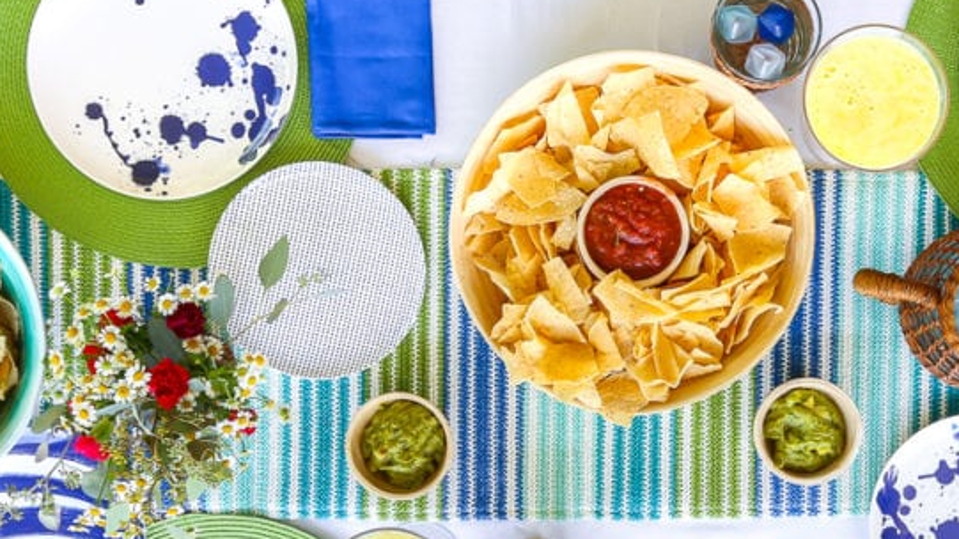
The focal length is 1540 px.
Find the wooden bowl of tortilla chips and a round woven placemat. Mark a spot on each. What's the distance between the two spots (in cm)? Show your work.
Wooden bowl of tortilla chips: pixel (621, 312), depth ≈ 133.3 cm
Round woven placemat: pixel (11, 57), depth ≈ 152.3 cm
Offset in the image plane ≈ 64.6 cm
Depth offset = 152.3 − 133.3 = 19.0 cm
Straight-line distance = √(offset in the image plane² + depth offset²) = √(64.6² + 19.0²) = 67.3 cm
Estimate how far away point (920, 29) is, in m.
1.537
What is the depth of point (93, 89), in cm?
151.8
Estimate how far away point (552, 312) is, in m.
1.337
